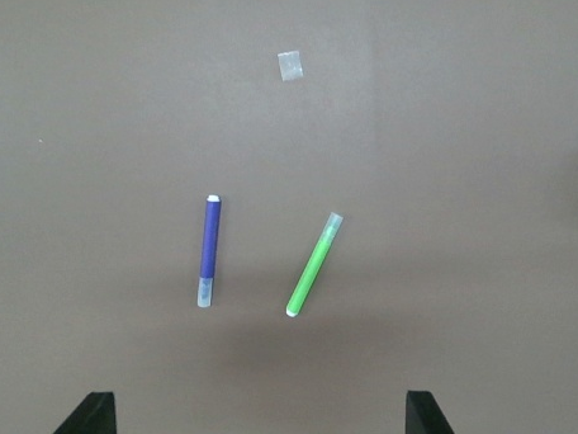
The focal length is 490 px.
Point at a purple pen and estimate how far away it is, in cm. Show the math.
Pixel: (214, 202)
Edges: (204, 306), (214, 195)
Size in pixels = √((214 − 204)² + (306 − 195)²) = 111 px
Physical size ≈ 13.3 cm
Depth = focal length × physical size ÷ size in pixels = 490 × 13.3 ÷ 111 = 58.7 cm
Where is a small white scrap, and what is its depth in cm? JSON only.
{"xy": [290, 59], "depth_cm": 54.9}
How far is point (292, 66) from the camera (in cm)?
55.0
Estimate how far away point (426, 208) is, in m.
0.567
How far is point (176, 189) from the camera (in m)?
0.570
